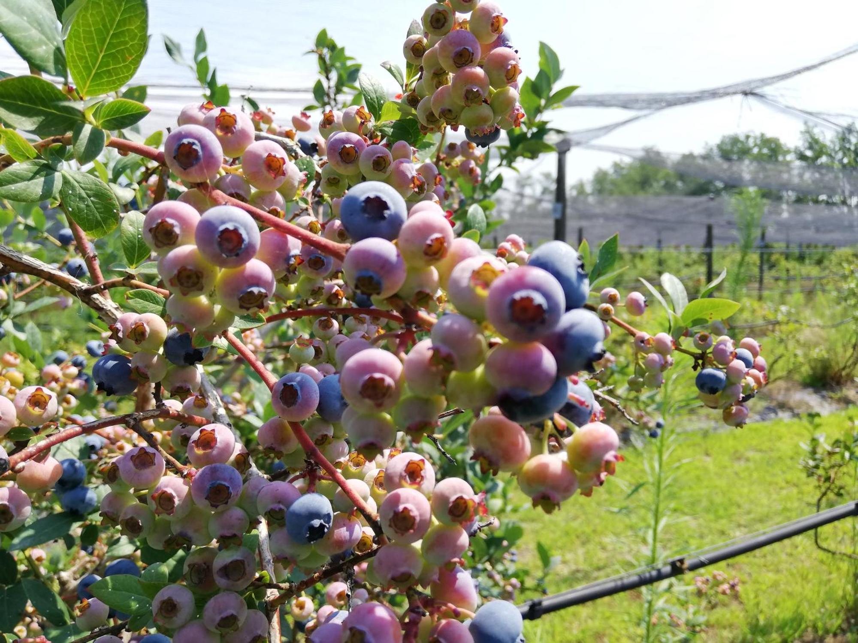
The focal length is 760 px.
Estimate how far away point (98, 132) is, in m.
0.18
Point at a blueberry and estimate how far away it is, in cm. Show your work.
Pixel: (535, 404)
Endpoints: (503, 413), (568, 393)
Apparent span = sqrt((568 - 503)^2 + (413 - 393)^2) = 68 px
True span ≈ 1.3 cm
Distance from the camera = focal length * true span / apparent span = 760 * 1.3 / 68 = 14.5 cm
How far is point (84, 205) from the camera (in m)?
0.19
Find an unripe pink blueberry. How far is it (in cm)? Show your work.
Pixel: (498, 444)
Endpoints: (471, 425), (525, 461)
Apparent span = sqrt((525 - 471)^2 + (461 - 425)^2) = 65 px
True span ≈ 1.3 cm
Distance from the camera = focal length * true span / apparent span = 760 * 1.3 / 65 = 15.2 cm
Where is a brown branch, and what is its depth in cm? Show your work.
Pixel: (103, 425)
Endpoints: (10, 456), (207, 420)
Apparent span = sqrt((207 - 10)^2 + (456 - 420)^2) = 200 px
True span ≈ 5.2 cm
Distance from the camera = focal length * true span / apparent span = 760 * 5.2 / 200 = 19.8 cm
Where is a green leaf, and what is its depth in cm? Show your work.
Pixel: (43, 530)
Endpoints: (8, 546), (79, 516)
Apparent span = sqrt((79 - 8)^2 + (546 - 516)^2) = 77 px
True span ≈ 2.5 cm
Distance from the camera = focal length * true span / apparent span = 760 * 2.5 / 77 = 24.7 cm
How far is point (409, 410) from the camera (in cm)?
14.8
